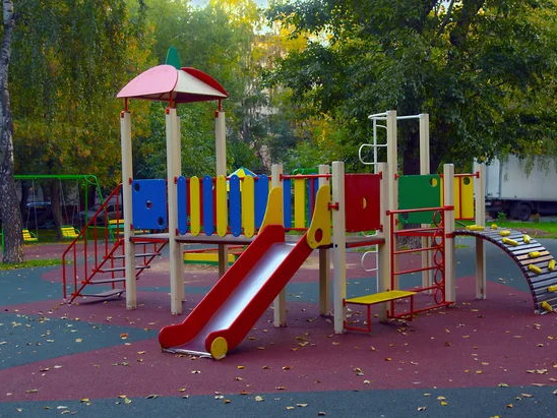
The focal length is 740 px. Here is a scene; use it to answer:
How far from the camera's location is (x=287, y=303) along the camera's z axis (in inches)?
447

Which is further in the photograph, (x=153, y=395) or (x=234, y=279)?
(x=234, y=279)

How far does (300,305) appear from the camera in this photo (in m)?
11.2

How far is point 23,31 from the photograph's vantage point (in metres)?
17.3

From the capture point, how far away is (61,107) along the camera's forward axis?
22.1 m

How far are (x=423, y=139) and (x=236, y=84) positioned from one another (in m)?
31.6

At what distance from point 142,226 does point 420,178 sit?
4.11 metres

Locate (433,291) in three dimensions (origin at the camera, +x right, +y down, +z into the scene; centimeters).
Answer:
(248, 132, 1191)

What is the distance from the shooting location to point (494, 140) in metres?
16.6

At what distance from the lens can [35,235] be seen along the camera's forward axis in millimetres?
27885

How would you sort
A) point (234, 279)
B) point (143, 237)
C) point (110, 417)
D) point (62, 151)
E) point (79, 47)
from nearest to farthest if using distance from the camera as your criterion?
point (110, 417)
point (234, 279)
point (143, 237)
point (79, 47)
point (62, 151)

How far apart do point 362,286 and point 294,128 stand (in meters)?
34.3

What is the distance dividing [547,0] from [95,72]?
1064 centimetres

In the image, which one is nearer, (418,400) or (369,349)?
(418,400)

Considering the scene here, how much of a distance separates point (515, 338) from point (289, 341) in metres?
2.55

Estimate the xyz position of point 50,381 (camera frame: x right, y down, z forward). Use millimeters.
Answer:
(-2081, 1576, 6747)

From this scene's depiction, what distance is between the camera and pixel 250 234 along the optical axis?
9801 millimetres

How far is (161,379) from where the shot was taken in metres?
6.73

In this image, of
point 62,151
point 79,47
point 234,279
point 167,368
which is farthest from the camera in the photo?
point 62,151

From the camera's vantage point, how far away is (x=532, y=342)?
8117 millimetres

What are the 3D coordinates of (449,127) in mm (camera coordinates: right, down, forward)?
(3930, -1866, 17075)

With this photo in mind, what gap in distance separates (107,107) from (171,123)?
1102cm
